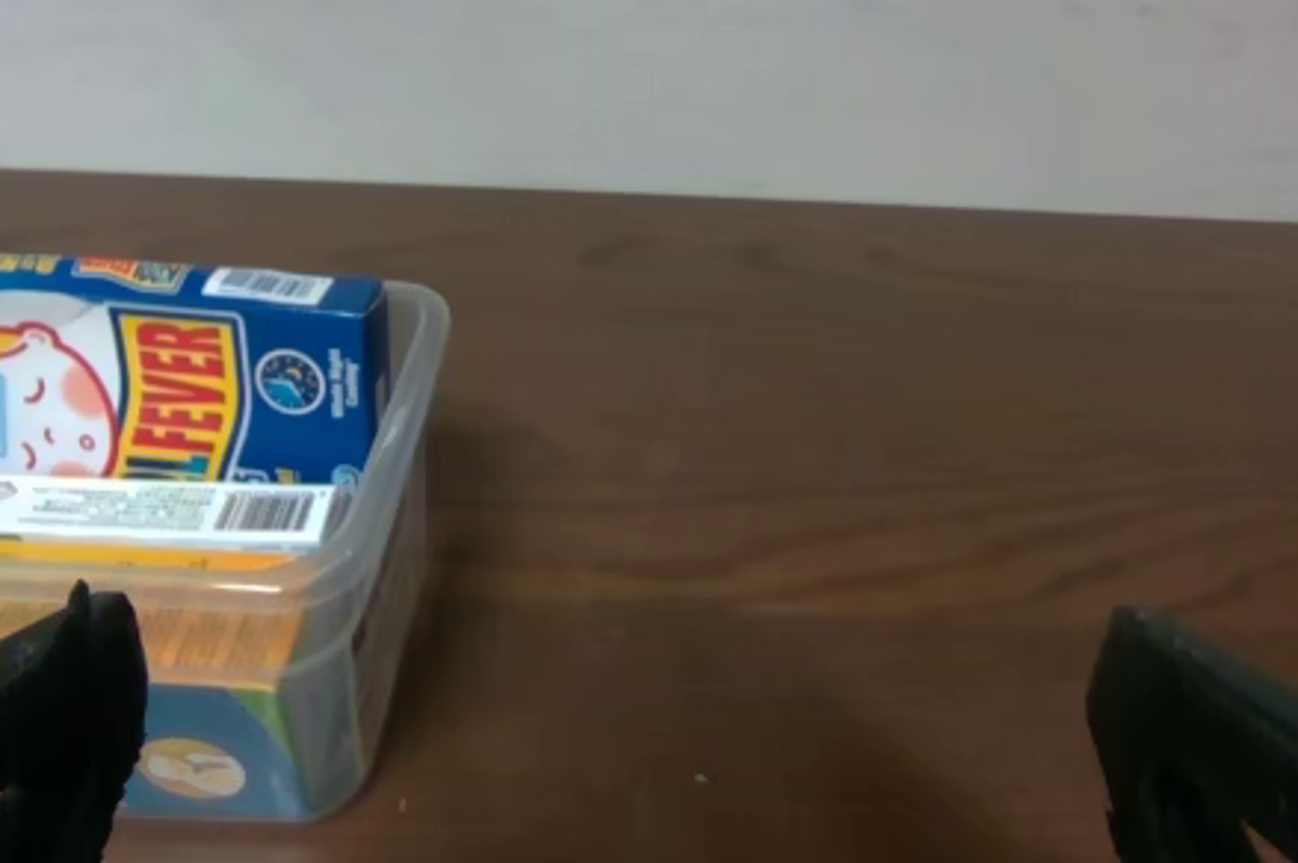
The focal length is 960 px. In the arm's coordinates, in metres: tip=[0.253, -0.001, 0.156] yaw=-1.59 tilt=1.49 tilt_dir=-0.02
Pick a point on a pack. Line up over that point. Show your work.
Pack: at (4, 362)
Where the gripper would land: below the picture
Offset right in the picture ≈ -0.185 m
Offset up in the picture ≈ 0.177 m
Picture right, in the arm's axes = (cos(yaw), sin(yaw)) = (cos(-1.59), sin(-1.59)) = (-0.019, -1.000)
Picture up, in the arm's axes = (-sin(yaw), cos(yaw)) = (1.000, -0.019)
Move = offset right × picture right + offset up × picture up = -0.185 × (-0.019, -1.000) + 0.177 × (1.000, -0.019) = (0.181, 0.182) m
New position = tip + move = (0.253, -0.001) + (0.181, 0.182) = (0.434, 0.181) m
Distance to move = √(0.181² + 0.182²) = 0.257 m
Already lined up (within 0.02 m)? 0.257 ≥ 0.02, so no
